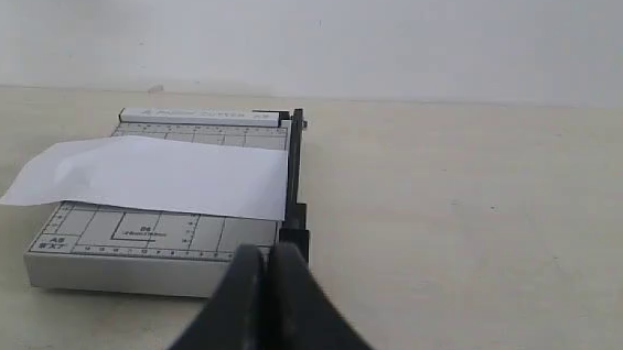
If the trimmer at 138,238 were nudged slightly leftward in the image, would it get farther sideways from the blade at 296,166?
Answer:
Yes
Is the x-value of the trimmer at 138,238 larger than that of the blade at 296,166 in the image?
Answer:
No
